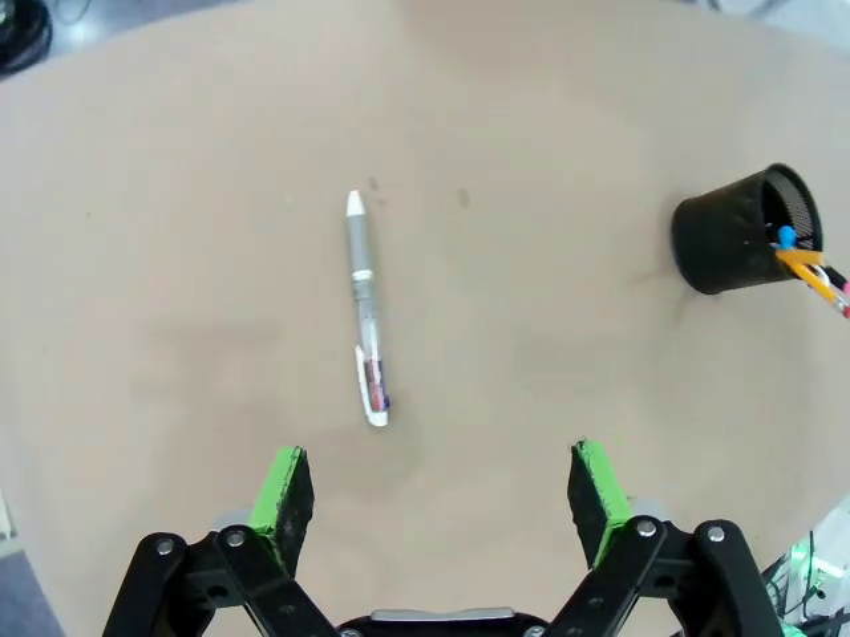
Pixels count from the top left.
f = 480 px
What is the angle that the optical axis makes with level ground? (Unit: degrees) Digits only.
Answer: 78
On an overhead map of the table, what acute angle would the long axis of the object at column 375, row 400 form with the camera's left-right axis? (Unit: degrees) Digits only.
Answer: 83
